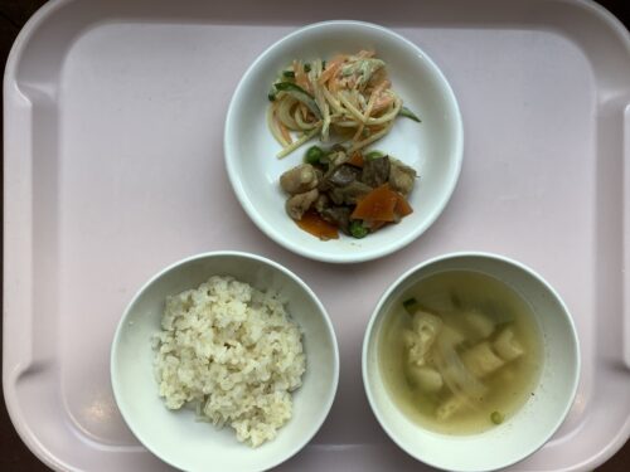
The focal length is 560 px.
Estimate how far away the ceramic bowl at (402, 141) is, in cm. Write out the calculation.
Opposite edges: (343, 20), (343, 263)
Physical span ≈ 14.9 cm
Span in pixels = 263 - 20 = 243 px
Distance from the camera = focal length * physical span / span in pixels = 560 * 14.9 / 243 = 34.3 cm
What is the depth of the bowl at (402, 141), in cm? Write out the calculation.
Opposite edges: (343, 21), (343, 262)
Physical span ≈ 14.8 cm
Span in pixels = 262 - 21 = 241 px
Distance from the camera = focal length * physical span / span in pixels = 560 * 14.8 / 241 = 34.4 cm
